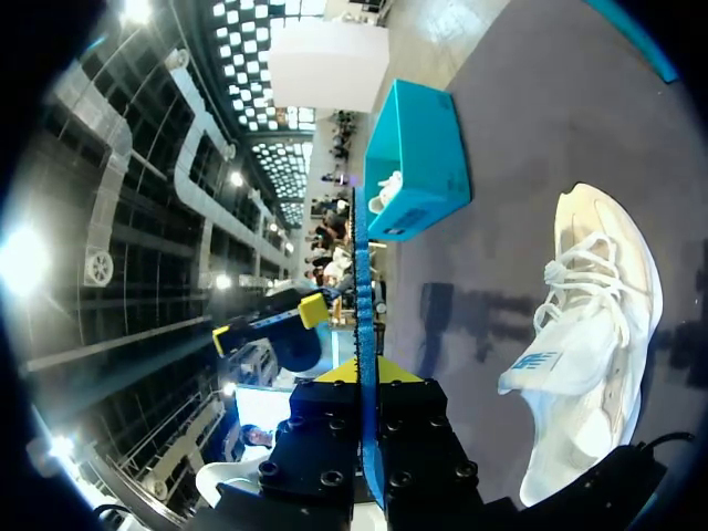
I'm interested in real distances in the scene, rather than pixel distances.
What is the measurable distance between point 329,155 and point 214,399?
8493 mm

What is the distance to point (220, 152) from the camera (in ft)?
17.55

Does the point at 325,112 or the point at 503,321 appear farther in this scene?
the point at 325,112

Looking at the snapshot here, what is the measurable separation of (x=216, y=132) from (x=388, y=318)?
24.434ft

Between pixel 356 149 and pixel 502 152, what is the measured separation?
7084mm

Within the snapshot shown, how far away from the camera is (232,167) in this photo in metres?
6.24

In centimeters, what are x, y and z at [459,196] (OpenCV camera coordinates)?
(16.3, -13.6, 38.3)

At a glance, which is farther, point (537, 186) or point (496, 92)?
point (496, 92)

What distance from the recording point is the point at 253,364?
6743mm

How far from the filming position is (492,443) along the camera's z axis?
26.0cm

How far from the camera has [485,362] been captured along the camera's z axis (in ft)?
1.08

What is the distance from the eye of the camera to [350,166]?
6.77m

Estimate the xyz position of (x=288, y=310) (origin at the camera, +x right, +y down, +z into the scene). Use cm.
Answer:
(-9.8, 4.7, 26.7)

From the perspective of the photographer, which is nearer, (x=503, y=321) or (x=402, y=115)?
(x=503, y=321)

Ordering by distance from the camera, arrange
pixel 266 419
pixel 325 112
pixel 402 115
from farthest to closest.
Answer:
pixel 325 112
pixel 266 419
pixel 402 115

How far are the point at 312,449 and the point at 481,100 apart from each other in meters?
0.51

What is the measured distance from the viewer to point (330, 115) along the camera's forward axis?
6.11 meters

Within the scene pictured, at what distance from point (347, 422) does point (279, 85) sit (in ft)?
21.02

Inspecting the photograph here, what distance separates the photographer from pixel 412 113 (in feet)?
1.24

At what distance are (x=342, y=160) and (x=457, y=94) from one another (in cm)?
715.2

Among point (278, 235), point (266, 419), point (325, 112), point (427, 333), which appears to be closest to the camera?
point (427, 333)

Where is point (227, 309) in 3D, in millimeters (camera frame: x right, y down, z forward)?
(-4569, 1208, 6426)

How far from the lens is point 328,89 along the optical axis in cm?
426.4
